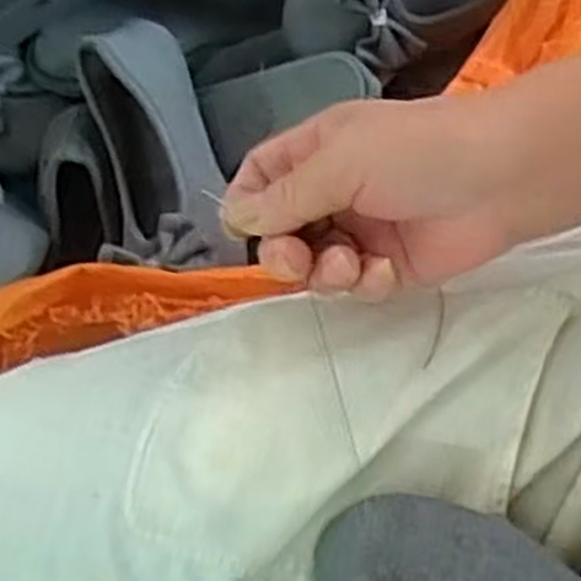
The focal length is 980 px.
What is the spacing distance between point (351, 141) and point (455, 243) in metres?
0.056

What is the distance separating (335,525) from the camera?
1.253 feet

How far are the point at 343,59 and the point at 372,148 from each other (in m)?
0.332

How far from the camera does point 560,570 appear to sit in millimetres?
341

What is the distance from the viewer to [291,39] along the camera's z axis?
0.705m

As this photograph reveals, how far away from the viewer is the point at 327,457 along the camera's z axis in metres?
0.374

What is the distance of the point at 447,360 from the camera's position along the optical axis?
393 millimetres

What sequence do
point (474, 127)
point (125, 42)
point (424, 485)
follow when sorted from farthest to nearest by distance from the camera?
point (125, 42), point (424, 485), point (474, 127)

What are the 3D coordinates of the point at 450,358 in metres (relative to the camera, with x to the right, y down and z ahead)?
(0.064, 0.027, 0.394)

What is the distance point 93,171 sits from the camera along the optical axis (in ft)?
2.281

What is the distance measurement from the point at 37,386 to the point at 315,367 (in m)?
0.123

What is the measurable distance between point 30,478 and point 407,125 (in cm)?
19.1

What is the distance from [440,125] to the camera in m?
0.349

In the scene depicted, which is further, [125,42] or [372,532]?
[125,42]

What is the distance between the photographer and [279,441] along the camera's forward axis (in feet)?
1.242

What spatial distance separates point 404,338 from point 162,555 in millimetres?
123

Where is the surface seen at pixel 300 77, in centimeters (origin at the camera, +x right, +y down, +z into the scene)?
(0.7, -14.8, 67.5)

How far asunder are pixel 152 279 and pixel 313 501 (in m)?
0.243

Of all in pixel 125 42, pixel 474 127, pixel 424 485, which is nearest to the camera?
pixel 474 127

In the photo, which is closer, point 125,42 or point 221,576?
point 221,576

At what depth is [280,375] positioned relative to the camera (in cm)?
39.4

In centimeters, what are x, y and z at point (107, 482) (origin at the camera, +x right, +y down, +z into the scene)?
(-6.8, 7.1, 38.6)
